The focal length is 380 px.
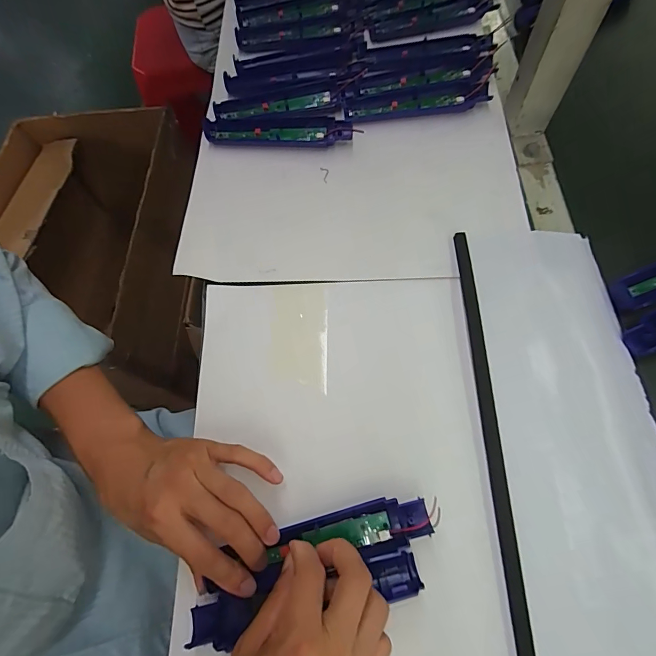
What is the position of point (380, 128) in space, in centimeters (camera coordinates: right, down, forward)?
(6.4, -24.2, 45.9)

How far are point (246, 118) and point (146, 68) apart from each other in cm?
79.1

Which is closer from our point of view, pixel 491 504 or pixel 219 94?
pixel 491 504

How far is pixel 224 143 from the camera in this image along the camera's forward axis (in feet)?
1.513

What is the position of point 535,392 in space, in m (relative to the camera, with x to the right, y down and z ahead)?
(0.188, 0.058, 0.345)

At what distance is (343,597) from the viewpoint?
0.236 meters

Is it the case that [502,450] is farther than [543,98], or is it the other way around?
[543,98]

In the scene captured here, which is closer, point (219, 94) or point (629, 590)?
point (629, 590)

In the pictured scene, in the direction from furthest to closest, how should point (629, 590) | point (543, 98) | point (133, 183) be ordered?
point (133, 183)
point (543, 98)
point (629, 590)

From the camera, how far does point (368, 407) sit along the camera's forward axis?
370 mm

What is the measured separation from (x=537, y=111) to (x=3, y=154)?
3.456 feet

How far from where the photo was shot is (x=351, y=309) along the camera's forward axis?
386mm

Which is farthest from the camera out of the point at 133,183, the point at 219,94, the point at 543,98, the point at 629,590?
the point at 133,183

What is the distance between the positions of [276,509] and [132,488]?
0.381 ft

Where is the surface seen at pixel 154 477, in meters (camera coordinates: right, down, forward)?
(-0.128, 0.110, 0.280)

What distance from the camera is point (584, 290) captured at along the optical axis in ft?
1.195

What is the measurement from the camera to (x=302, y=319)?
388 millimetres

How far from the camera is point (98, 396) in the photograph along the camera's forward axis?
12.95 inches

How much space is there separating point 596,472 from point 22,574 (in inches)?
16.66

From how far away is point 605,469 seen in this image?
1.007 ft

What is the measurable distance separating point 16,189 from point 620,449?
43.56 inches

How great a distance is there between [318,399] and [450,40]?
1.702 ft

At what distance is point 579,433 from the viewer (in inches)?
12.74
